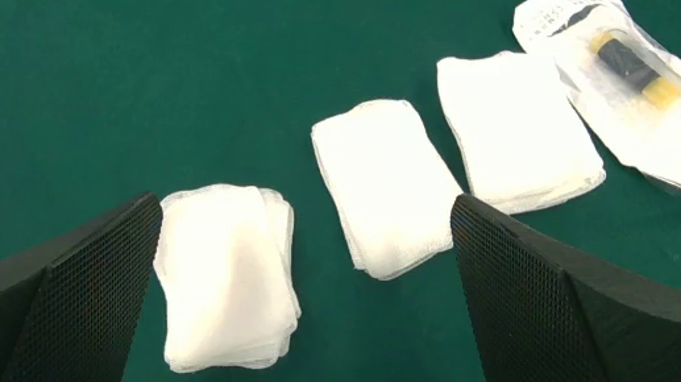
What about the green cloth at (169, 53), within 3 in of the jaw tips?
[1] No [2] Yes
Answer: [1]
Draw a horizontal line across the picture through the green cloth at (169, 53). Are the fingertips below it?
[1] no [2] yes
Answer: [2]
